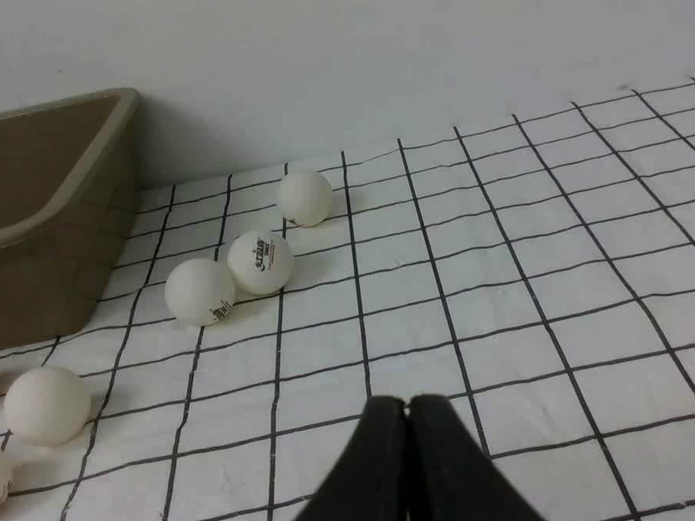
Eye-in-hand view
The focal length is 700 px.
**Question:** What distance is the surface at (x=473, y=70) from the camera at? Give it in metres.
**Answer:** 0.551

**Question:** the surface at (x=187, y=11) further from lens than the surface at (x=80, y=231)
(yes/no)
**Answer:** Yes.

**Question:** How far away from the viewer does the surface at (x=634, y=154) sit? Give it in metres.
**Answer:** 0.474

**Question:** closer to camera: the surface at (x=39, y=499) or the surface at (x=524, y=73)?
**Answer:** surface at (x=39, y=499)

